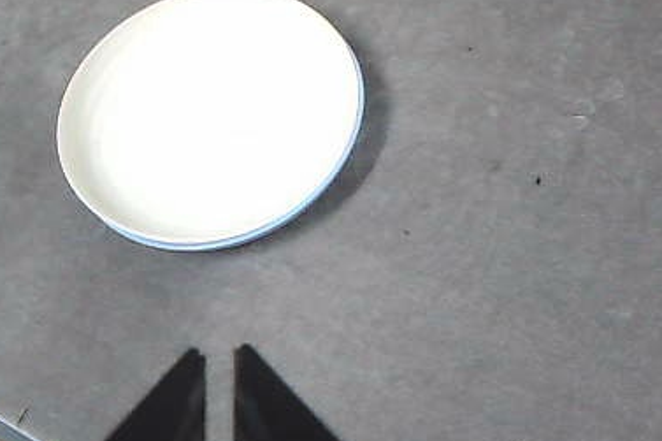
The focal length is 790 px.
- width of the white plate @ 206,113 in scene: 20 cm.
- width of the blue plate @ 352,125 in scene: 20 cm.
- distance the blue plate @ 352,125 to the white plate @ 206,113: 11 cm.
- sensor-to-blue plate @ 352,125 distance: 48 cm.
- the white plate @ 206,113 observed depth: 54 cm.
